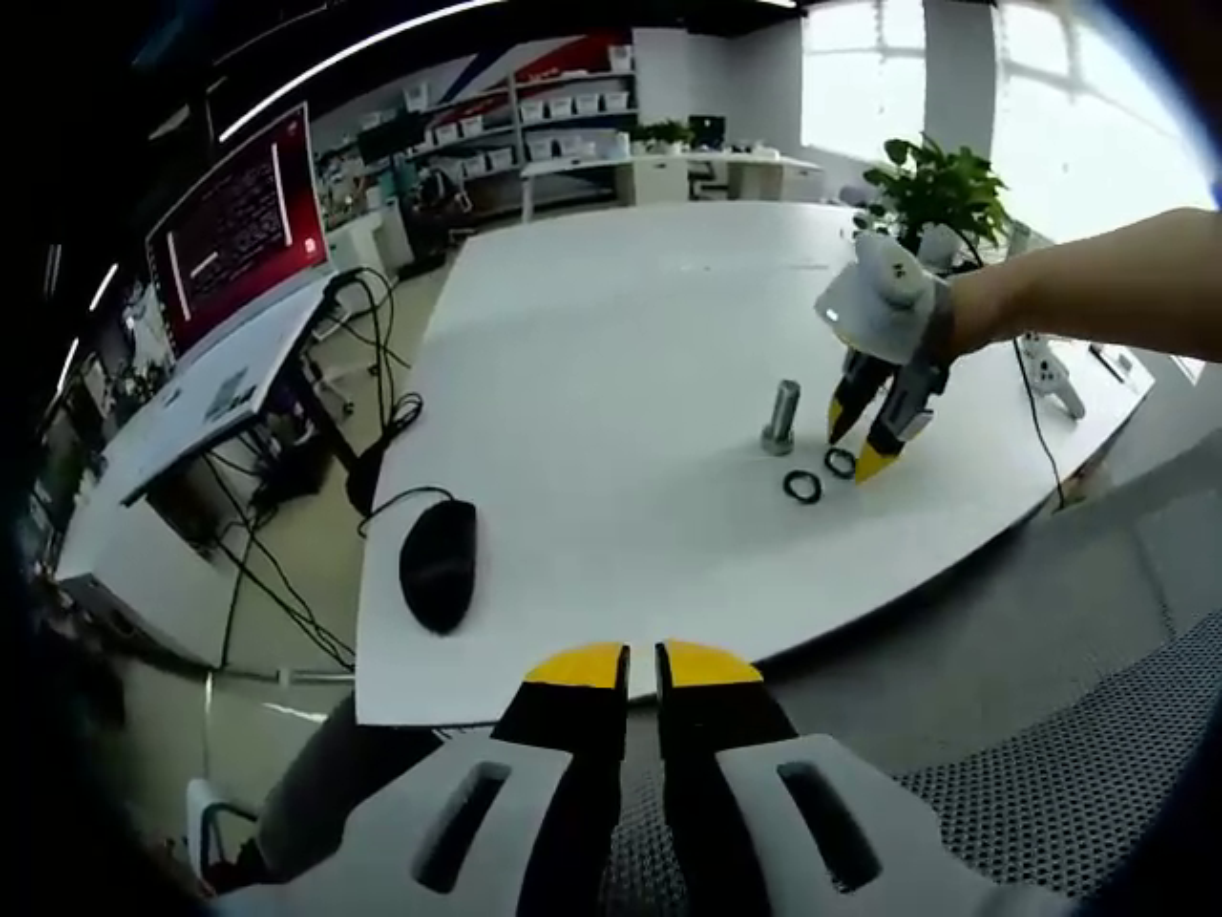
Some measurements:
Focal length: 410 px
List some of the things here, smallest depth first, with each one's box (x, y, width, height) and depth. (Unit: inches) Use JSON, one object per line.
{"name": "black computer mouse", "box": [399, 499, 78, 135], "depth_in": 10.6}
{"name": "metal bolt", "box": [760, 380, 40, 77], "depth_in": 13.6}
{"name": "white storage bin", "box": [558, 134, 26, 23], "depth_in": 142.2}
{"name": "white storage bin", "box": [489, 147, 25, 25], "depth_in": 142.4}
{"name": "white storage bin", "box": [527, 138, 27, 24], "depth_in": 142.5}

